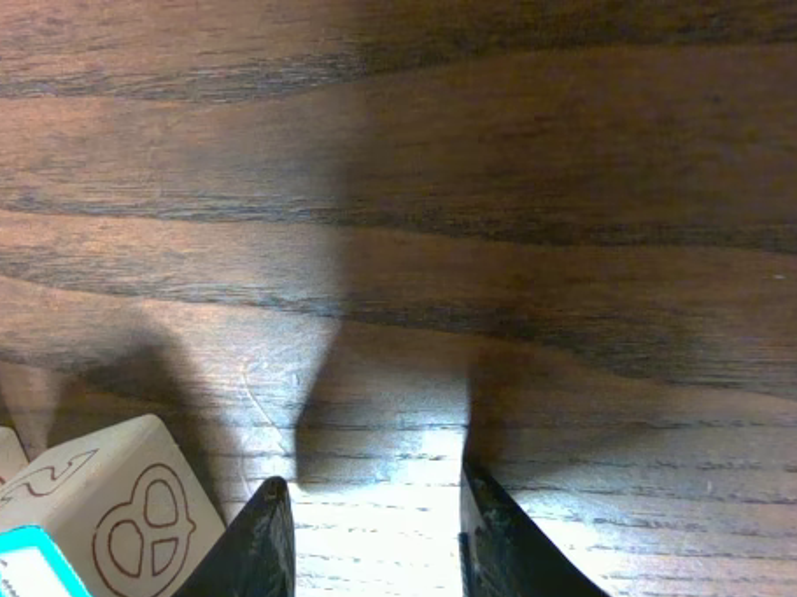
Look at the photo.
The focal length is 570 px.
### I want to know how far the wooden block at 83,543 is from the camera. In centimetres, please. Roughly is fine. Answer in a sentence.
It's roughly 8 centimetres from the lens.

### You're trying to reach the wooden block at 83,543. Move left or right? Answer in a sentence.
That's left.

